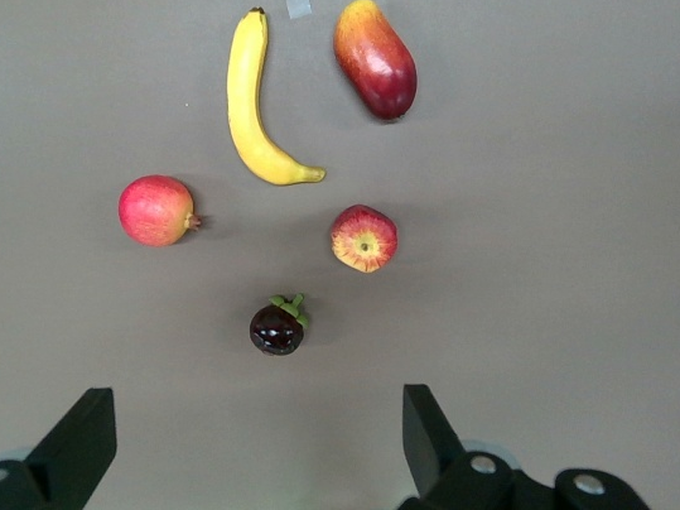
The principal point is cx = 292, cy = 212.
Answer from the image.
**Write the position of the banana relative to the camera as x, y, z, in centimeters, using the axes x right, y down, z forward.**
(-3.4, -6.1, 53.2)

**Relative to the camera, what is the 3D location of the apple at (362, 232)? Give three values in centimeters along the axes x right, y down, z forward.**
(7.2, 2.1, 50.5)

